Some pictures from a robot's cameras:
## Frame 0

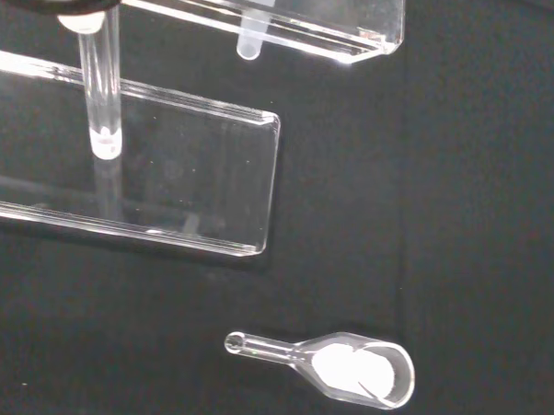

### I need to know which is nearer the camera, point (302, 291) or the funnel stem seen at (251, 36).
The funnel stem seen at (251, 36)

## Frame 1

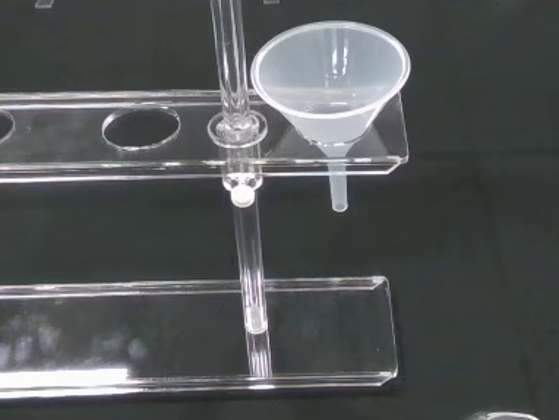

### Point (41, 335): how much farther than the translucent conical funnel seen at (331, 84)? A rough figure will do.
123 millimeters

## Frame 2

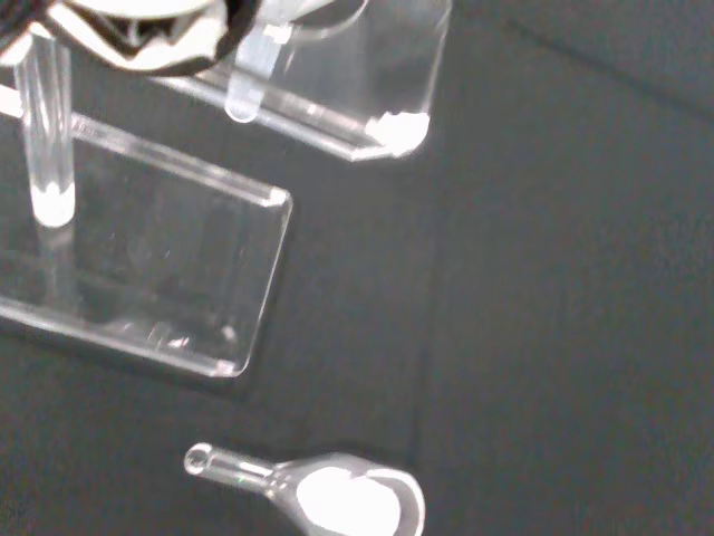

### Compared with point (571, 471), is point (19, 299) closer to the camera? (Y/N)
Y

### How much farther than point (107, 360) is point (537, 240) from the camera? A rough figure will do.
108 millimeters

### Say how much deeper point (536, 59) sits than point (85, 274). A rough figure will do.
151 millimeters

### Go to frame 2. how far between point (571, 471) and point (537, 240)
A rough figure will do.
129 millimeters

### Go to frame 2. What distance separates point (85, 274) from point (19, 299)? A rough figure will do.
27 millimeters

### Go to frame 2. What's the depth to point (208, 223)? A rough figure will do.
326 millimeters

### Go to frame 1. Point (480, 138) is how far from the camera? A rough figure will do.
814 millimeters

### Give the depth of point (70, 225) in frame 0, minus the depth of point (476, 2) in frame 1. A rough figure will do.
-698 millimeters

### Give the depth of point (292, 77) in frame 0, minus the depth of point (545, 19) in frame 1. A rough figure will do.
-590 millimeters

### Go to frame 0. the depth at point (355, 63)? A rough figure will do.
400 millimeters

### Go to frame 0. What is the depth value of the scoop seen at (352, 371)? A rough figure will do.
312 millimeters

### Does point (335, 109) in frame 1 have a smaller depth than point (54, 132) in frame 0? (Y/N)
N

